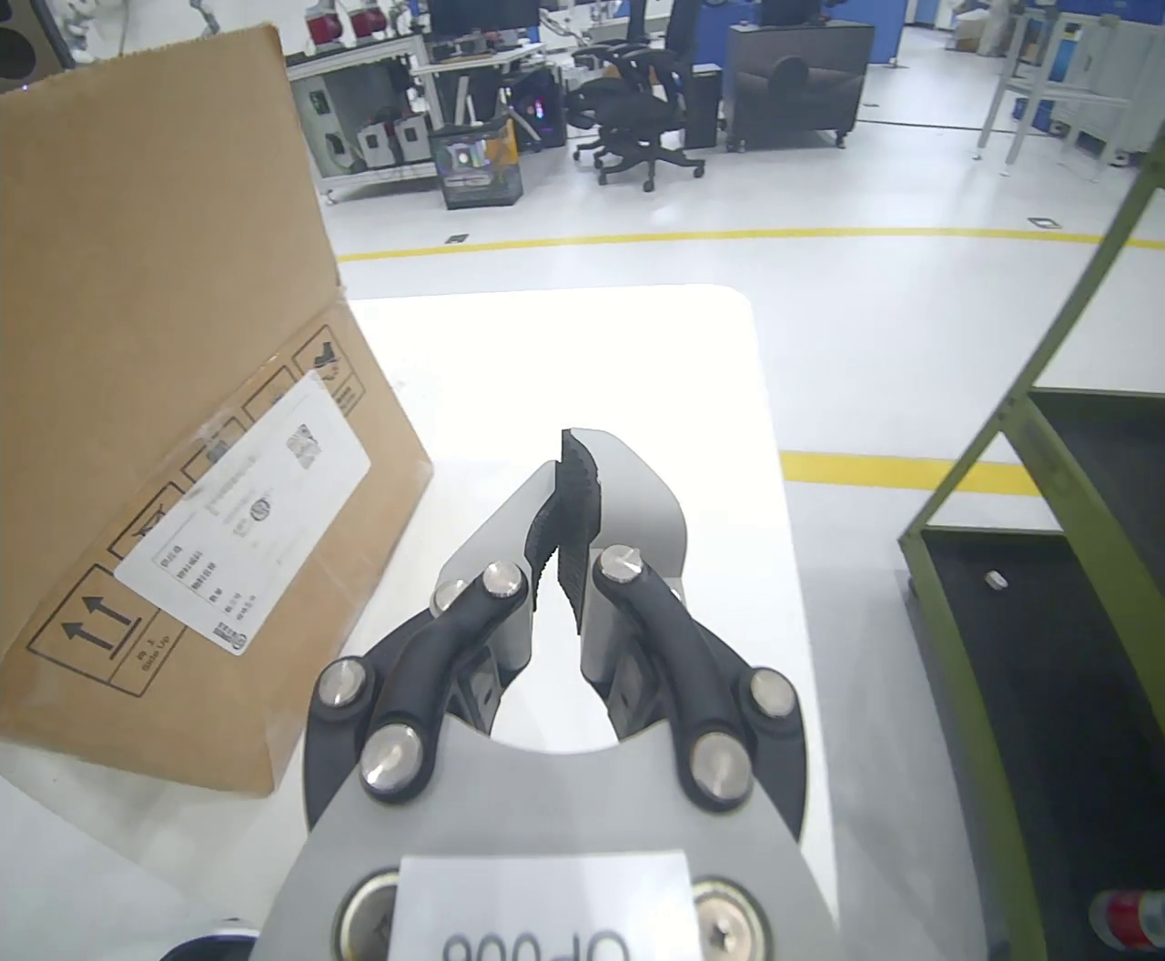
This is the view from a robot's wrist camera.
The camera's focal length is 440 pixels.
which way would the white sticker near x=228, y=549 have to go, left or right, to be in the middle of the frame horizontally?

right

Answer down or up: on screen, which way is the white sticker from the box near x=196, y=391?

down

